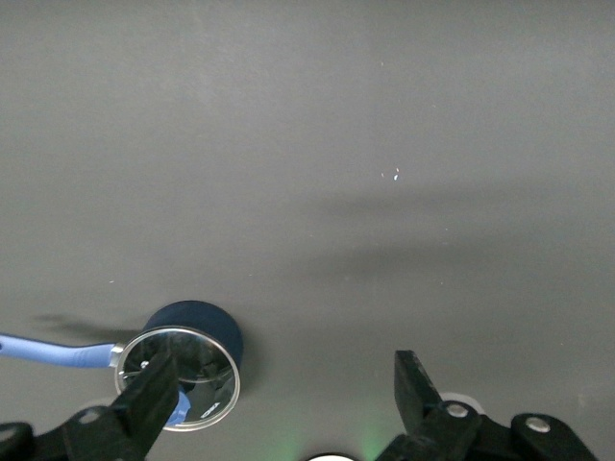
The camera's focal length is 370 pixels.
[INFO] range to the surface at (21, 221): 52.8 centimeters
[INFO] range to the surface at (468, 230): 54.5 centimeters
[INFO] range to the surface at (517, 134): 50.4 centimeters
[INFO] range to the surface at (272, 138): 50.0 centimeters
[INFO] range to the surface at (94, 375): 60.4 centimeters
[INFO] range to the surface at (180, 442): 65.7 centimeters
